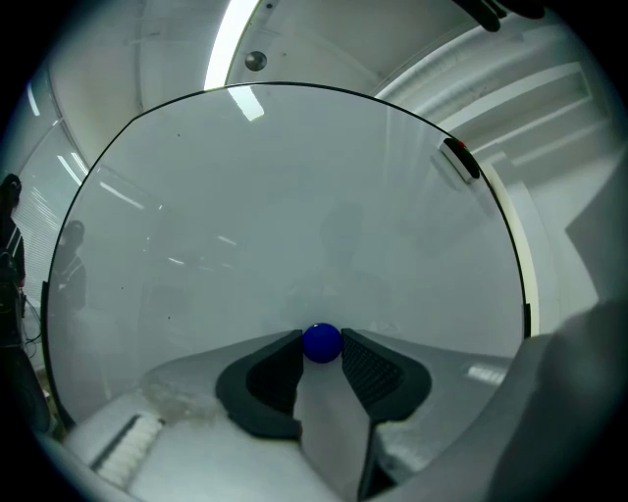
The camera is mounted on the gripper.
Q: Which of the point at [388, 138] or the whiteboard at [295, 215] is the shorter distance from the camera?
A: Closer: the whiteboard at [295, 215]
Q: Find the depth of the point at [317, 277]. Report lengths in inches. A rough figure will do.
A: The depth is 5 in.
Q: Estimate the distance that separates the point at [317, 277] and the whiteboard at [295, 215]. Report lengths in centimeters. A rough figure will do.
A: Looks like 6 cm.
